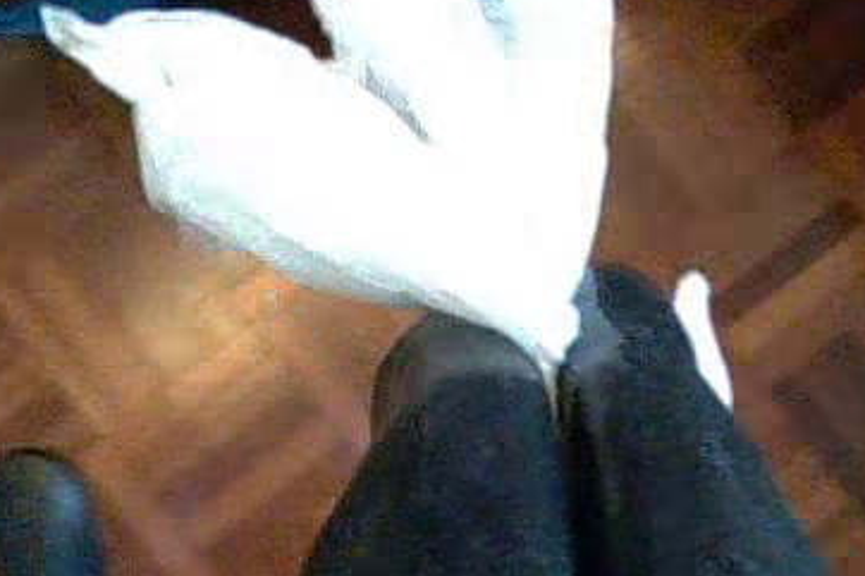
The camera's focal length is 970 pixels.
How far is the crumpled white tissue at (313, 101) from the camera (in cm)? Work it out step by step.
Physical size ≈ 4.3 cm
Endpoints: (125, 101), (608, 101)
Apparent size = 608 - 125 = 483 px
Distance from the camera = focal length · physical size / apparent size = 970 · 4.3 / 483 = 8.6 cm
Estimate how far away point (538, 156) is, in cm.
8.5
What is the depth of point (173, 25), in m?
0.082
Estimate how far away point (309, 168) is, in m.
0.077
